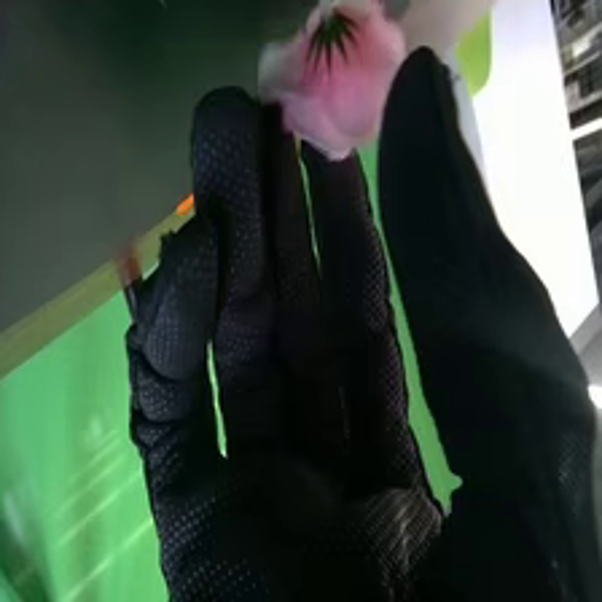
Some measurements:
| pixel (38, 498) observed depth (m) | 1.023 |
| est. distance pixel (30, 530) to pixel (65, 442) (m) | 0.183 |
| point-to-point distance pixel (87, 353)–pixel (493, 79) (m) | 2.529 |
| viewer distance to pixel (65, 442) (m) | 1.050 |
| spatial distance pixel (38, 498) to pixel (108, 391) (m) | 0.281 |
